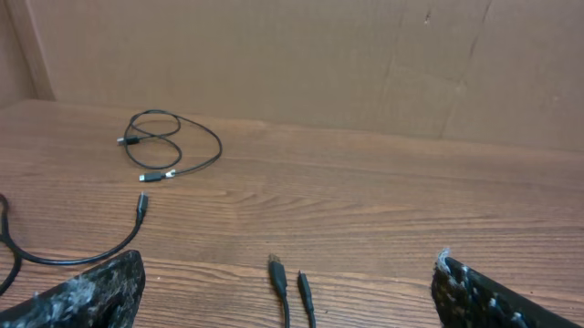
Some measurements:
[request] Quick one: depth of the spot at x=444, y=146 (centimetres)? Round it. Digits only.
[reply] 60
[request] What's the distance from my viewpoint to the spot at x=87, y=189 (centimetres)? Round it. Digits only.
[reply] 38
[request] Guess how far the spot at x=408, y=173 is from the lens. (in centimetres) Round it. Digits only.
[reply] 49
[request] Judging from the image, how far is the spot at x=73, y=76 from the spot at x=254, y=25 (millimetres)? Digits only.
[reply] 384
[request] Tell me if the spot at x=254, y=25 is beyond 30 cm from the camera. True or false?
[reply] True
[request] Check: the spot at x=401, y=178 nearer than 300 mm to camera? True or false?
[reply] False
